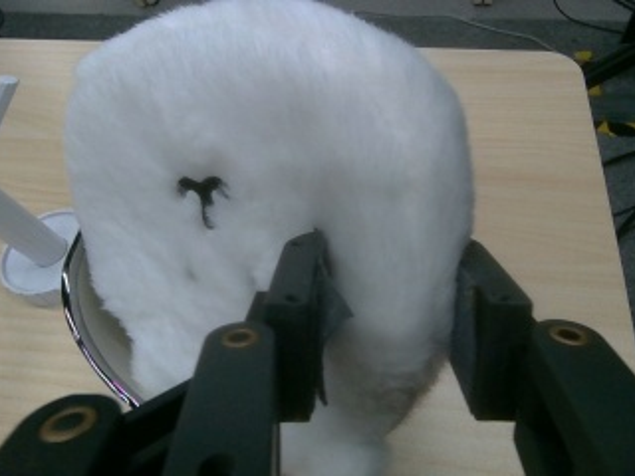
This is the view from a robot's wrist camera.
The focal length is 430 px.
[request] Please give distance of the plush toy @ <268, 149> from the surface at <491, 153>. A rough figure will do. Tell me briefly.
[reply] Estimated: 8 inches.
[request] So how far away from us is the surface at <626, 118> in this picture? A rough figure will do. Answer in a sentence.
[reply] That's 42 inches.
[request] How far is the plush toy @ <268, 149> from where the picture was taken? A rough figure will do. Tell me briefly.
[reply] Roughly 4 inches.
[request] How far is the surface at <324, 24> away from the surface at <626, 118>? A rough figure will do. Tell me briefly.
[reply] About 51 inches apart.
